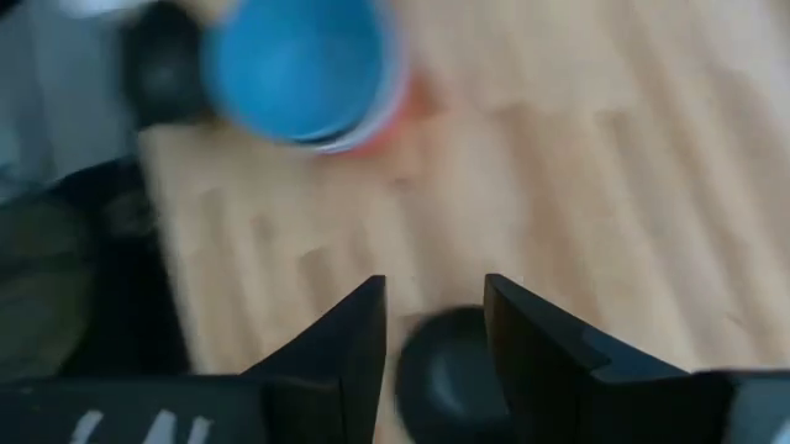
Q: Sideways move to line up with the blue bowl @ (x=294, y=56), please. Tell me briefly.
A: About 11.7 centimetres left.
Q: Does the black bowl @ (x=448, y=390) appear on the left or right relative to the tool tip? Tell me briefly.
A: Looks like right.
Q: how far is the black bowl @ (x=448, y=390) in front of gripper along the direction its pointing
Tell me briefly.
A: Still 21.7 centimetres.
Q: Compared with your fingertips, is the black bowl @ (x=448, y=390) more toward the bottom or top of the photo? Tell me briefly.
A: The black bowl @ (x=448, y=390) is closer to the bottom edge than the fingertips.
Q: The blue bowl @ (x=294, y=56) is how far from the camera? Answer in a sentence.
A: It's roughly 38.7 centimetres from the lens.
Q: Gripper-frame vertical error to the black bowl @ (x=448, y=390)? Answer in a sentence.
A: You need 23.8 centimetres down.
